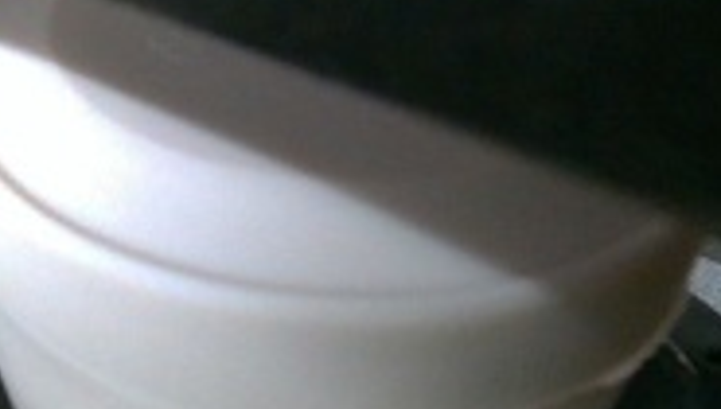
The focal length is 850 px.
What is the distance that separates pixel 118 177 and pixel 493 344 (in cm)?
2.5

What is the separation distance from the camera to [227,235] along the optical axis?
5.1cm

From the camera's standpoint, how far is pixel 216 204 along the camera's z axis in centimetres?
5.2

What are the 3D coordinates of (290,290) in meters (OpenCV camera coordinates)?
(-0.004, 0.005, 0.049)

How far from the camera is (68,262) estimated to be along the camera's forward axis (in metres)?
0.050

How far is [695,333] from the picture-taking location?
83 millimetres

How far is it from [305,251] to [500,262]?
0.012 meters

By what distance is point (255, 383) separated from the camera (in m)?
0.052

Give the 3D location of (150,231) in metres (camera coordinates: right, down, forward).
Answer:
(-0.013, 0.002, 0.050)

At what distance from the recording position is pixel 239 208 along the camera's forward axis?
2.05 inches

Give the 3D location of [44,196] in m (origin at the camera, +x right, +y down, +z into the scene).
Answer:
(-0.020, -0.001, 0.051)

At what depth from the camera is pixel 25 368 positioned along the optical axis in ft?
0.193

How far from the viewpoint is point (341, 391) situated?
5.2 cm

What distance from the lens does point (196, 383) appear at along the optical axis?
5.2cm

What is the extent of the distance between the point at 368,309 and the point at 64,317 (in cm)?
1.9
